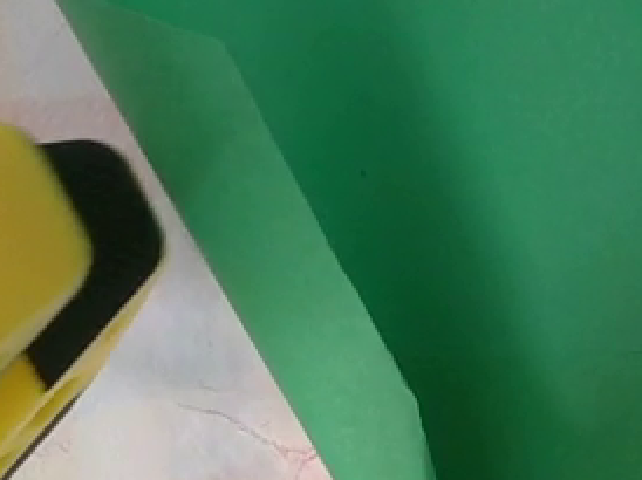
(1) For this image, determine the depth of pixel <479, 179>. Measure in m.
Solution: The camera is 0.091 meters from pixel <479, 179>.
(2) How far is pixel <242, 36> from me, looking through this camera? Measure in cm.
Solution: It's roughly 11.3 centimeters from the lens.
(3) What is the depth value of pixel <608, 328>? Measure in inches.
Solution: 3.2 inches.
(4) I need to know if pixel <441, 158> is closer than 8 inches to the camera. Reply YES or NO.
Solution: YES
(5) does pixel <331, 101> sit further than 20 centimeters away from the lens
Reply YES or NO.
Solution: NO
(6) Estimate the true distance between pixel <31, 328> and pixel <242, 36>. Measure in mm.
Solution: That's roughly 50 millimeters.
